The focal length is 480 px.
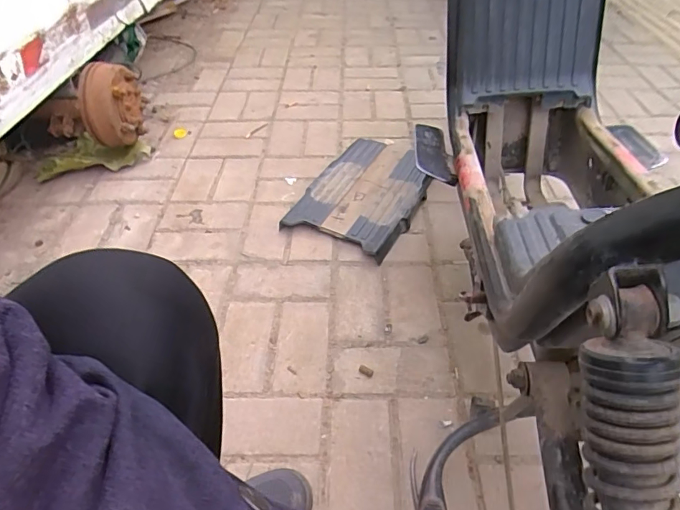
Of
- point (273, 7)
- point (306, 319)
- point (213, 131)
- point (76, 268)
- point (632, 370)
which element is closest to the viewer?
point (632, 370)

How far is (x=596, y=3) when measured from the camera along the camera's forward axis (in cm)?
86.6

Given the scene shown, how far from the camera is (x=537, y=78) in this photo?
2.918 feet

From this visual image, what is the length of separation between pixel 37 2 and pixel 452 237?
1.062 m

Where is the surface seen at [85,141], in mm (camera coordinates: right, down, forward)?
(-726, -324, 1363)

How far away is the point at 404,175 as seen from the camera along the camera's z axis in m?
1.175

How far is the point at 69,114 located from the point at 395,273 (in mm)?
918

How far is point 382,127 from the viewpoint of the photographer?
4.752 ft

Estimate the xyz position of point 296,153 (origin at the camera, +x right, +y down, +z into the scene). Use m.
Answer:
(-0.122, -0.281, 1.327)

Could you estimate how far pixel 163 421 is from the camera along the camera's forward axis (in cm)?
23.6

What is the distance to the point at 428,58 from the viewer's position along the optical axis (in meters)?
1.923

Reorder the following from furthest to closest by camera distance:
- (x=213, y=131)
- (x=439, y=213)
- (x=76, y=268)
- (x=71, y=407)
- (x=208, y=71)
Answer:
(x=208, y=71) > (x=213, y=131) > (x=439, y=213) > (x=76, y=268) > (x=71, y=407)

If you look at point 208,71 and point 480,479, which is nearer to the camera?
point 480,479

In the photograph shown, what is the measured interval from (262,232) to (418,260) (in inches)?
13.93

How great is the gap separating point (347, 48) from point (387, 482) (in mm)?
1730

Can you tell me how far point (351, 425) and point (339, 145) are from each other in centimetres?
82.7

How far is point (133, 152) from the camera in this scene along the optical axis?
4.110ft

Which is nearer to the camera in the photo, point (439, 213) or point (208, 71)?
point (439, 213)

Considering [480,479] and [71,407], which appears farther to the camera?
[480,479]

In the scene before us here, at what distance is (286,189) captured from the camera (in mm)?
1191

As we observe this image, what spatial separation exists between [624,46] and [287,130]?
5.366 feet

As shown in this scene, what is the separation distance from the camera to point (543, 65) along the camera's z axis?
907mm

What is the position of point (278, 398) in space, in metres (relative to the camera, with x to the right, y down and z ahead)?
(-0.098, 0.228, 0.757)
